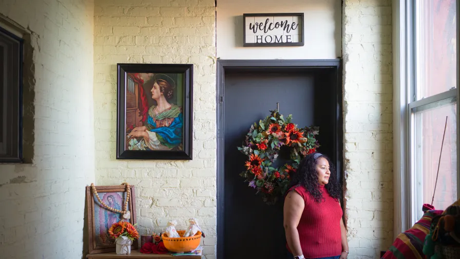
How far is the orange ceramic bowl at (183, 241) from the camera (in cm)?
272.1
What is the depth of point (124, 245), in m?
2.791
